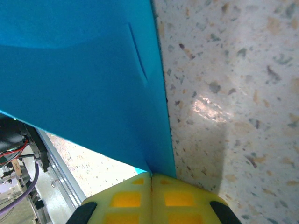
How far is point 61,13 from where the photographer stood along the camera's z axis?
0.065 meters

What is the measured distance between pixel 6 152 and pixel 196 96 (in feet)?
1.284

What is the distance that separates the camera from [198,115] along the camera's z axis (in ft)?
0.206

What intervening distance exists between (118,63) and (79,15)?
22mm

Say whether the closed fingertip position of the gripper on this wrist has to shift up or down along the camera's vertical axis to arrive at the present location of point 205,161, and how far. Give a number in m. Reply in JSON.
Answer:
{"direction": "up", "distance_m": 0.017}

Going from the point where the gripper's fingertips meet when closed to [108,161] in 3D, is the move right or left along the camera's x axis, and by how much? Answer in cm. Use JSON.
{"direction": "left", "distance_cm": 3.1}

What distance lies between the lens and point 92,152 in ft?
0.489

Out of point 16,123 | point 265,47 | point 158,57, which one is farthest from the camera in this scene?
point 16,123

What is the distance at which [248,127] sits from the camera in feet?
0.169

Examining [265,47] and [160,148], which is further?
[160,148]

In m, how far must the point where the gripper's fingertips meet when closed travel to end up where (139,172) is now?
0.011

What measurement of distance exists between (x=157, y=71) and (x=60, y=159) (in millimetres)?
243

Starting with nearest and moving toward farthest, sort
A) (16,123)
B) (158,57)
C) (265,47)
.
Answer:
(265,47) < (158,57) < (16,123)

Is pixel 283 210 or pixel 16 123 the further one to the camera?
pixel 16 123

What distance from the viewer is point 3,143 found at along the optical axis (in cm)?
31.8

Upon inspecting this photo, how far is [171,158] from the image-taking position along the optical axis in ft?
0.257

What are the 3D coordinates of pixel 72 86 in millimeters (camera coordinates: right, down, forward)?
(-30, -10, 71)

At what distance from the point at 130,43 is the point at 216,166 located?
2.13 inches

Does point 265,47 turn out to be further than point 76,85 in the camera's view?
No

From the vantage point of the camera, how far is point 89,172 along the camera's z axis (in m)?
0.169

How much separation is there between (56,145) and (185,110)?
0.219 metres

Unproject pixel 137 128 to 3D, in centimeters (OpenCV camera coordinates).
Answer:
(-0.5, 0.7, 7.9)

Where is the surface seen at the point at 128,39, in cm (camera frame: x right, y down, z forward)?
(-0.8, -2.8, 6.8)

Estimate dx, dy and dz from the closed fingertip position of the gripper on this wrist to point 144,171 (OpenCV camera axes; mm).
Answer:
(-4, -5, 2)

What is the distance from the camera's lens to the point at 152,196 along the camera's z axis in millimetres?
68

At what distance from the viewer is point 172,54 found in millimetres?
63
